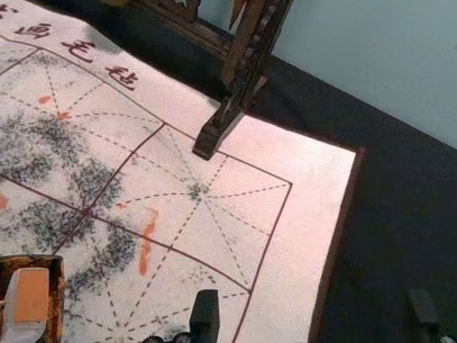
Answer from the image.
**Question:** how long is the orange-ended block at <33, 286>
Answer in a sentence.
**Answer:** It's 1.9 centimetres long.

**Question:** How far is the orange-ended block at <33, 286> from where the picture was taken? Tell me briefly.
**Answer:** 16.3 centimetres.

